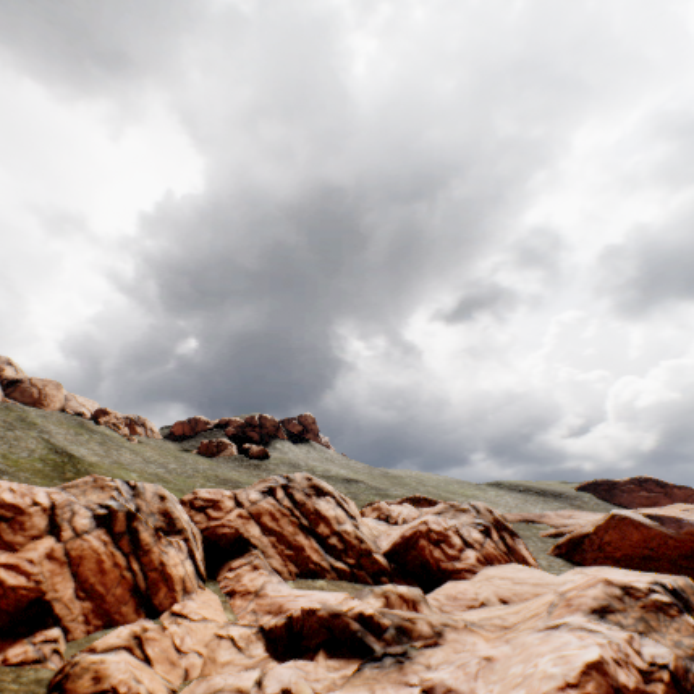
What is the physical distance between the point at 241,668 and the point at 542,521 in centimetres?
5798

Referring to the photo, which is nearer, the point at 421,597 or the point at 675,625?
the point at 675,625

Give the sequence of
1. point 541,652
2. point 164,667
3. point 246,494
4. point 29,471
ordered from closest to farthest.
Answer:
point 541,652
point 164,667
point 246,494
point 29,471

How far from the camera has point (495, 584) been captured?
114 feet

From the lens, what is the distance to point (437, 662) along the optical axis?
21.3 meters

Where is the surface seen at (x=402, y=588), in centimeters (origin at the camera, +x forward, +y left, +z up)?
(2954, -299, -1411)

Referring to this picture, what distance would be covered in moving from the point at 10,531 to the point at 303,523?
68.0 feet

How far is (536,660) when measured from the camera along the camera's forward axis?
17.6 meters

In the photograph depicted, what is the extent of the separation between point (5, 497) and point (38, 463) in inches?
1272

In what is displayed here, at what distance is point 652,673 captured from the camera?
17.3 meters

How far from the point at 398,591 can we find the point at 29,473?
39123mm

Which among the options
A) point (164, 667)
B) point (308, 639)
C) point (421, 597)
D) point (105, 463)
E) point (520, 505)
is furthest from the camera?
point (520, 505)

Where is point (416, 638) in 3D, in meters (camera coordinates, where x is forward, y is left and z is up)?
(23.18, -3.02, -13.38)

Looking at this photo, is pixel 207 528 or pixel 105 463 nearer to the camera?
pixel 207 528

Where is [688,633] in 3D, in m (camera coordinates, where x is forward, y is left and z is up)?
(19.64, -12.20, -10.55)

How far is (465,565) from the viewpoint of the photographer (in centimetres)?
3902

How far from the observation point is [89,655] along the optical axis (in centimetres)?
1877

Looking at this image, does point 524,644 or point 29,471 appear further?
point 29,471

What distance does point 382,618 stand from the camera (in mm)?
24085

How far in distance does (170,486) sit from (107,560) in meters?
33.9

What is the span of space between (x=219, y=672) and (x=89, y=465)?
40.4 meters

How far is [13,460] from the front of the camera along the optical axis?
50103 mm

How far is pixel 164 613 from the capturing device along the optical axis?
25.4 metres
